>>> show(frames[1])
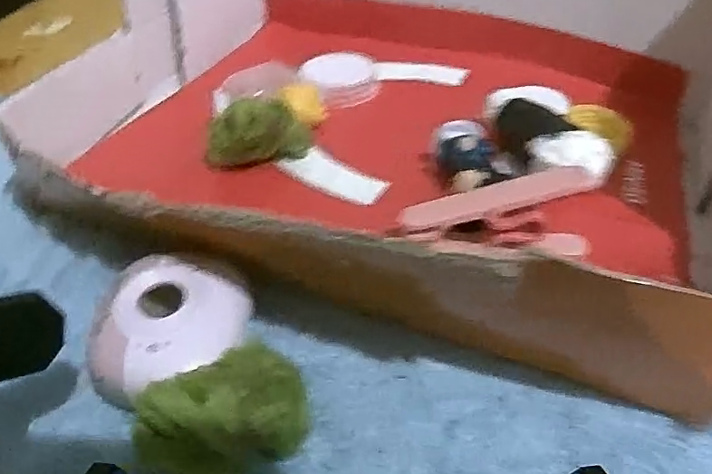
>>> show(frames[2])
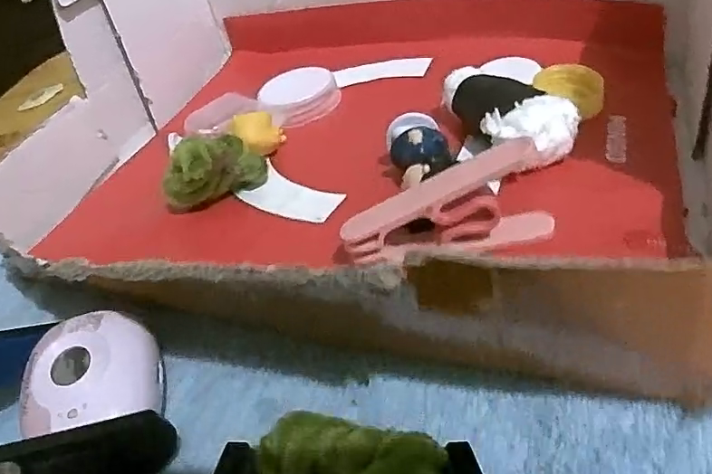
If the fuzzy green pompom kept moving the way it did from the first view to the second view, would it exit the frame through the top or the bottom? The top
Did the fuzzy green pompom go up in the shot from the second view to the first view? No
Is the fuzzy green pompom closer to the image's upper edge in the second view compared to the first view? Yes
